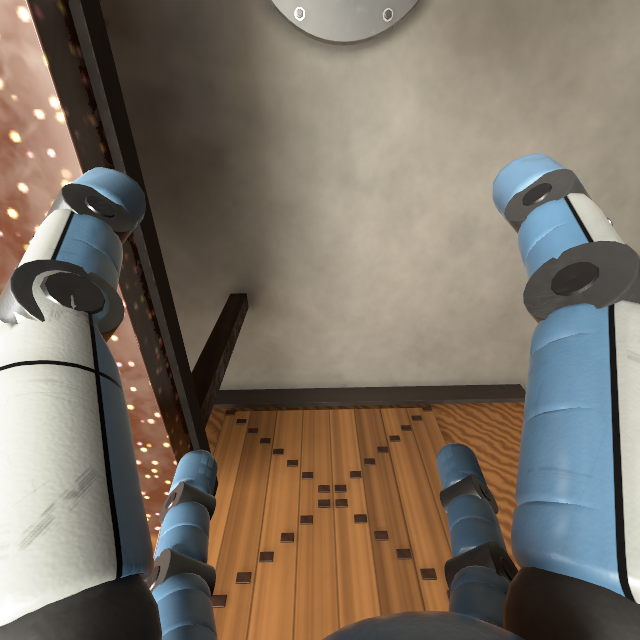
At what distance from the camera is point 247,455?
1190mm

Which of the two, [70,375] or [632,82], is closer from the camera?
[70,375]

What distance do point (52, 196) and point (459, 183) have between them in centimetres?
107.2

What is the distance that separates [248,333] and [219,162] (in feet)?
1.991

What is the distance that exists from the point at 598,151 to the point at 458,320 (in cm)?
65.9

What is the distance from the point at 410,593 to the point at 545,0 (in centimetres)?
149.7

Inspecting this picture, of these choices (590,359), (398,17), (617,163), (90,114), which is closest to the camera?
(590,359)

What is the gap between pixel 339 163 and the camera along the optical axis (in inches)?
42.07

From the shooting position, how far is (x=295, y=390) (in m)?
1.487

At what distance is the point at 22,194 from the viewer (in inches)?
13.55

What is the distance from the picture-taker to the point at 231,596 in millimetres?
837

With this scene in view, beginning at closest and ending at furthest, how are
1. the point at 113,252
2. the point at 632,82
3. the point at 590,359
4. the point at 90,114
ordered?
the point at 590,359
the point at 113,252
the point at 90,114
the point at 632,82

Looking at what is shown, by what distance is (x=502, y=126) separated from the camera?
1.025 meters

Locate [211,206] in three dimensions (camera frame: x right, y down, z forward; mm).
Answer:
(-347, -363, 1127)

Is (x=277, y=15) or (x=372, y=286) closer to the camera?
(x=277, y=15)

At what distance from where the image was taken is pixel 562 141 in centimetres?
104.6

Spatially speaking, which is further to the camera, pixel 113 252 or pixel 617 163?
pixel 617 163

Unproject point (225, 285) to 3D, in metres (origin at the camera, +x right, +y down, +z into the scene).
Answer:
(-0.338, -0.124, 1.262)

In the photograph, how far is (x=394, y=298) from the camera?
1295 millimetres

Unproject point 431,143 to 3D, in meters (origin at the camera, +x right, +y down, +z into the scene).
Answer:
(0.330, -0.523, 1.044)

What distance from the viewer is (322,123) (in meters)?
1.016

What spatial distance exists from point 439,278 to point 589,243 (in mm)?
1260

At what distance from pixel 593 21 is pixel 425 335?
3.270 ft
